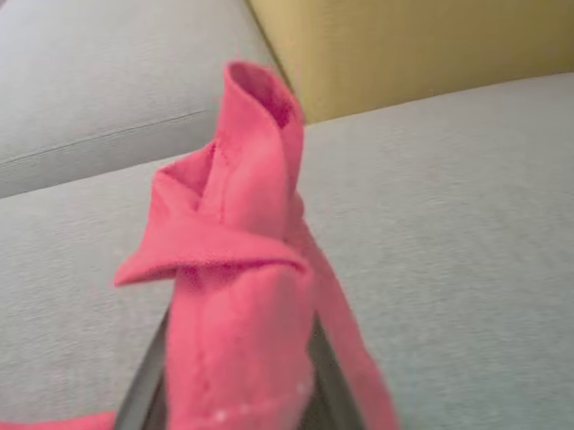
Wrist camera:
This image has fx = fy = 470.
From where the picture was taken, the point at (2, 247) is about 31.5 centimetres away.
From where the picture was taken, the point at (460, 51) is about 47.2 centimetres away.
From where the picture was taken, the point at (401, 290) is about 24.3 centimetres away.
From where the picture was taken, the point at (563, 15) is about 47.2 centimetres away.
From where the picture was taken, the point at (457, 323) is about 22.6 centimetres away.
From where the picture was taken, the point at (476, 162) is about 31.8 centimetres away.
